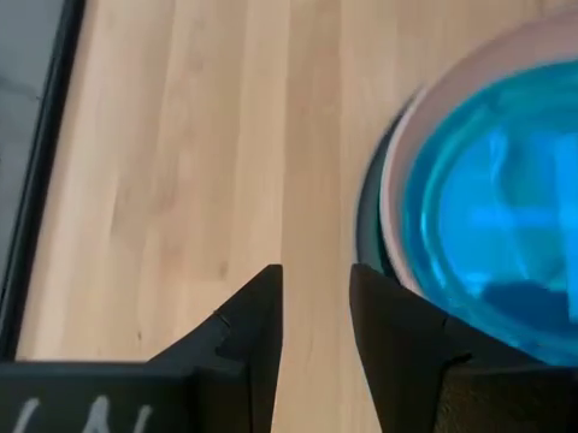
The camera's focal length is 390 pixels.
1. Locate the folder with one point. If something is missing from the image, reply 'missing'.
missing
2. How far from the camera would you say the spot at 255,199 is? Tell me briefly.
12.6 inches or so.
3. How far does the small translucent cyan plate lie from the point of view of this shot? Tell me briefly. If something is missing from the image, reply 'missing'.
Depth: 8.1 inches.
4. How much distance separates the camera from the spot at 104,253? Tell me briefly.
Close to 14.9 inches.
